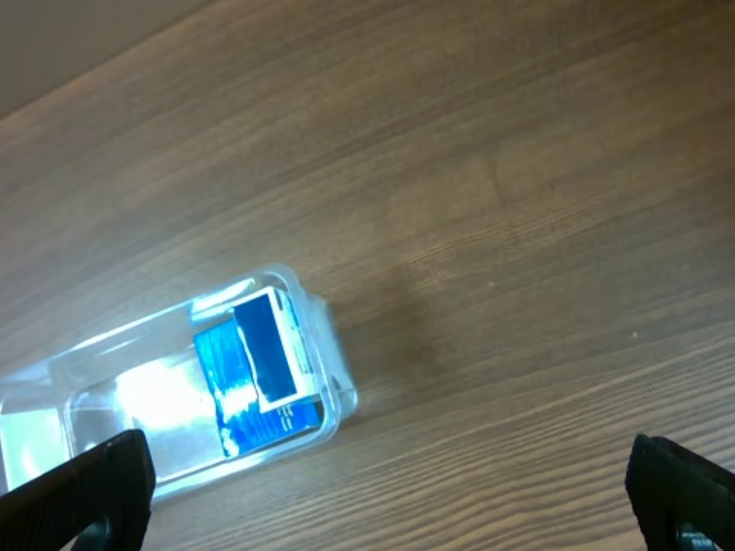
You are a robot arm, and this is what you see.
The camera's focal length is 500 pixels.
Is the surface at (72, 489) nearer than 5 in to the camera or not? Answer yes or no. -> yes
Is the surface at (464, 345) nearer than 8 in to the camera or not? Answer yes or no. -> no
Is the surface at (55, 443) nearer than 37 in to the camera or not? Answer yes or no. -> yes
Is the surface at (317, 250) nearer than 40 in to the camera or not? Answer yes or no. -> yes
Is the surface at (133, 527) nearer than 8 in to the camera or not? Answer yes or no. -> yes
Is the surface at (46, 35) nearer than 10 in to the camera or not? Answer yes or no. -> no
